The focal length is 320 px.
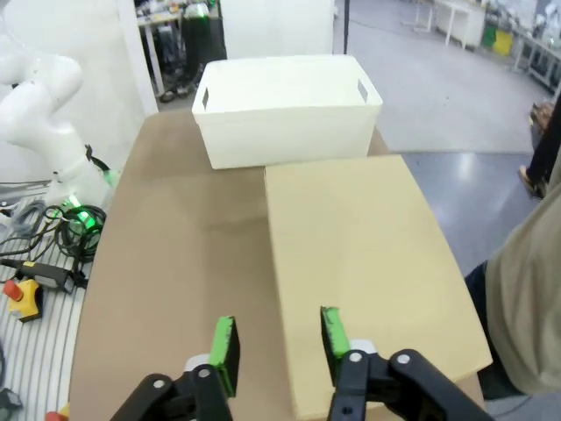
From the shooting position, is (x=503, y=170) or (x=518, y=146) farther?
(x=518, y=146)

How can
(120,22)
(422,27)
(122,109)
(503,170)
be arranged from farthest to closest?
(422,27), (503,170), (122,109), (120,22)

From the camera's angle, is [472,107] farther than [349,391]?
Yes

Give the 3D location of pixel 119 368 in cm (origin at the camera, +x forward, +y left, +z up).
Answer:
(38.9, 23.2, -22.1)

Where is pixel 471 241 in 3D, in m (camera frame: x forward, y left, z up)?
(1.639, -1.121, -0.145)

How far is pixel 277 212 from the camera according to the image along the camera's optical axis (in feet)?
1.336

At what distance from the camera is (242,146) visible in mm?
603

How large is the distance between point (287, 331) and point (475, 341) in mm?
205

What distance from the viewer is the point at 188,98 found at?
2.842 meters

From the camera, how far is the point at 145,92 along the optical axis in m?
1.797

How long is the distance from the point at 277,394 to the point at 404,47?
455.4 centimetres

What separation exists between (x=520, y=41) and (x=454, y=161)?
3.809 meters

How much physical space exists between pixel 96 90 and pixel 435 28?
5346 millimetres

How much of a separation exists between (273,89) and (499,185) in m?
2.034

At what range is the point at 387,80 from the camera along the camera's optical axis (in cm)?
298.3

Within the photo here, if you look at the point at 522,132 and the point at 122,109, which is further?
the point at 522,132

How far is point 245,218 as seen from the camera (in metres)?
0.560

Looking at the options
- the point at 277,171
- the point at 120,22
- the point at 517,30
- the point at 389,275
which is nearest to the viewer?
the point at 389,275

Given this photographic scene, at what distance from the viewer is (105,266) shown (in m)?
0.506

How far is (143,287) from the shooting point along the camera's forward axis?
0.478 meters

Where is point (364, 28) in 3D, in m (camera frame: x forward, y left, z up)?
(4.252, -1.314, 2.910)

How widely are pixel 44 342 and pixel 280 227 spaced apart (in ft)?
1.979

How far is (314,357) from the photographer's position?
0.289 meters
